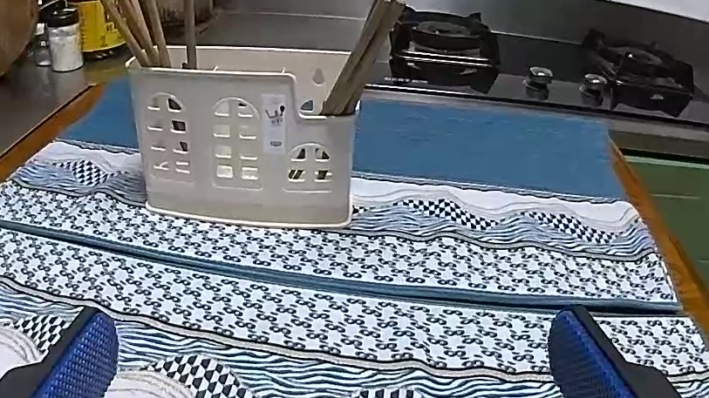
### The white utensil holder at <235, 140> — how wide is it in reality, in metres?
About 0.186 metres.

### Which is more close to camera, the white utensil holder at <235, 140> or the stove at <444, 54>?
The white utensil holder is the nearer one.

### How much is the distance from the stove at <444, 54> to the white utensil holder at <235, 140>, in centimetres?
The distance is about 63.3 centimetres.

